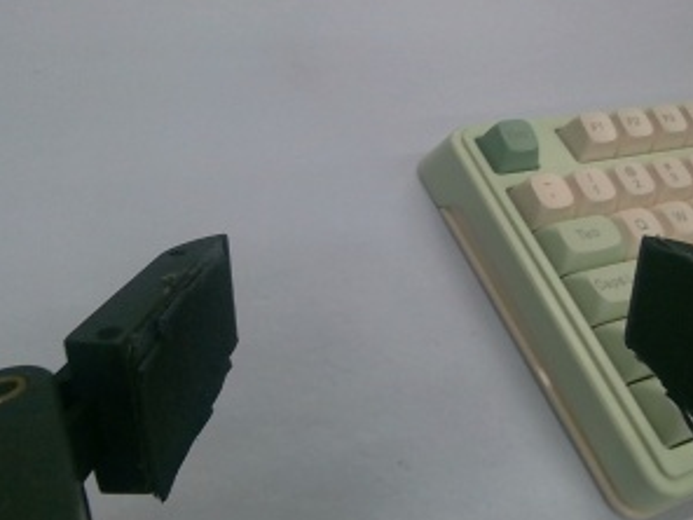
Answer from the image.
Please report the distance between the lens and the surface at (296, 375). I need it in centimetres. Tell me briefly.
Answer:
The distance from the camera to the surface at (296, 375) is 15.7 centimetres.
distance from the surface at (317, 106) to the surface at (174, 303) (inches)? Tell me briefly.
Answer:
distance from the surface at (317, 106) to the surface at (174, 303) is roughly 7.4 inches
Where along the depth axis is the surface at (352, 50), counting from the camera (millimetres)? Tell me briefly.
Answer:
The surface at (352, 50) is at a depth of 281 millimetres.
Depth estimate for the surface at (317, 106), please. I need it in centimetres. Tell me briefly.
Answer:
From the viewpoint of this photo, the surface at (317, 106) is 24.5 centimetres away.
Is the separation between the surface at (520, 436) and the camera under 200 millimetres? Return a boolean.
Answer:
True
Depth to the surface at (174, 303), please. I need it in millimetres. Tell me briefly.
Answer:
From where the picture was taken, the surface at (174, 303) is about 77 millimetres away.
